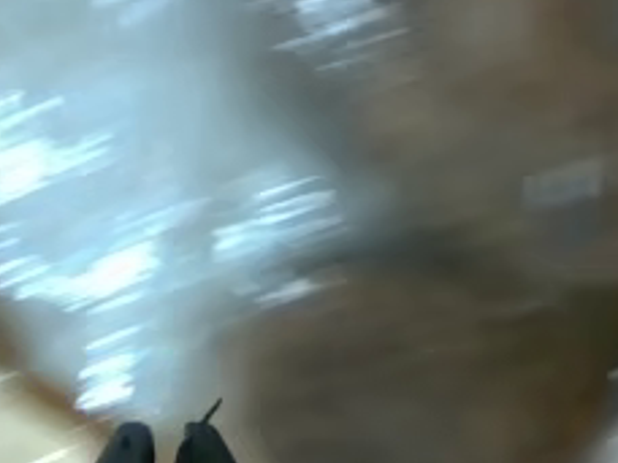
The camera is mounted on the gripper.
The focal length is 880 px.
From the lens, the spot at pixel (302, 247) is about 12 centimeters away.
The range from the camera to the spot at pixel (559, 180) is 12 centimeters.
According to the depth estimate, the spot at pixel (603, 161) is 12 centimeters from the camera.
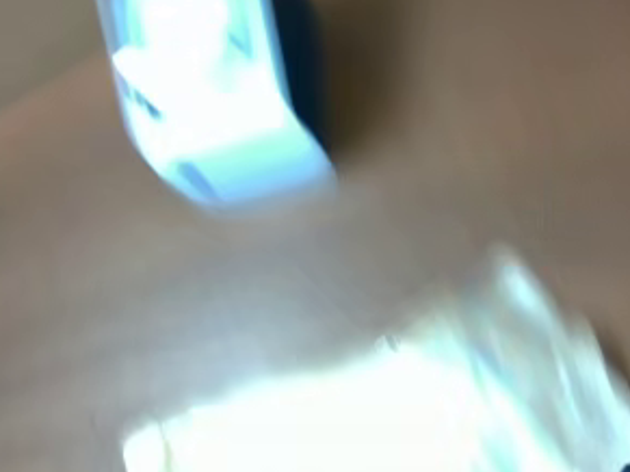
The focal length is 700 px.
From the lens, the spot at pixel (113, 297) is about 43 centimeters away.
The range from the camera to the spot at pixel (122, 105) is 48 centimeters.
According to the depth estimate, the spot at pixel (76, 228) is 47 centimeters from the camera.
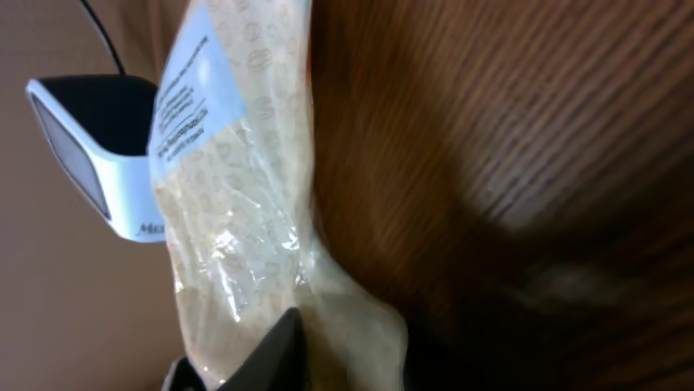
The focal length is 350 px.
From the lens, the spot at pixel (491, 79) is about 6 centimeters away.
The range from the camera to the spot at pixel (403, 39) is 7 centimeters.
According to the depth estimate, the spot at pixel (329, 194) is 11 centimeters from the camera.
